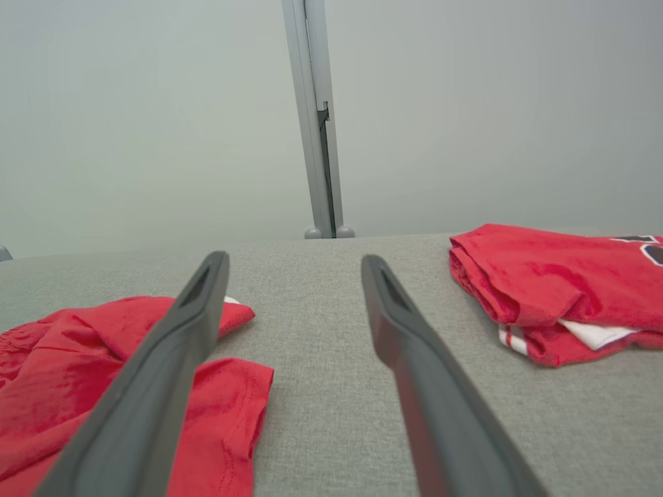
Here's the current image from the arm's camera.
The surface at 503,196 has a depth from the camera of 26.7 in.
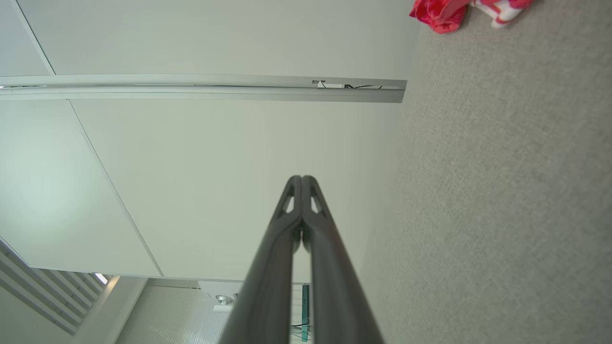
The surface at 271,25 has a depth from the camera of 22.2 in.
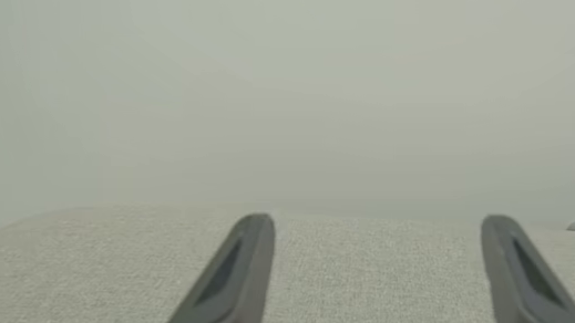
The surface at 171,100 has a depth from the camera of 31.7 in.
